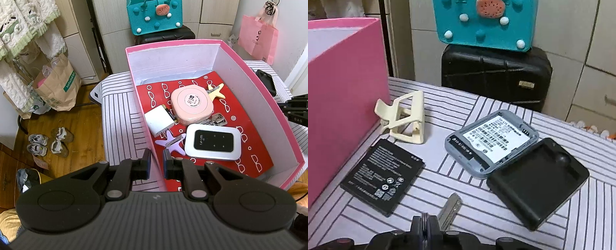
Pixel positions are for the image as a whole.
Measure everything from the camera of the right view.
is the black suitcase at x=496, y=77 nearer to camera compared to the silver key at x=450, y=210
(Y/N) N
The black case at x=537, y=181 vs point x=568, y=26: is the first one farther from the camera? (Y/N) N
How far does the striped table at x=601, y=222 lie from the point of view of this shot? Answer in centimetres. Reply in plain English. In camera coordinates, the striped table at x=601, y=222 has a depth of 19.5 cm.
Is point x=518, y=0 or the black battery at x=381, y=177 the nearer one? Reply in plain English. For point x=518, y=0 versus the black battery at x=381, y=177, closer to the camera is the black battery at x=381, y=177.
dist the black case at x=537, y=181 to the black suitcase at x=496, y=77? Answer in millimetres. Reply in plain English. Measured point to point, the black case at x=537, y=181 and the black suitcase at x=496, y=77 are 594 mm apart.
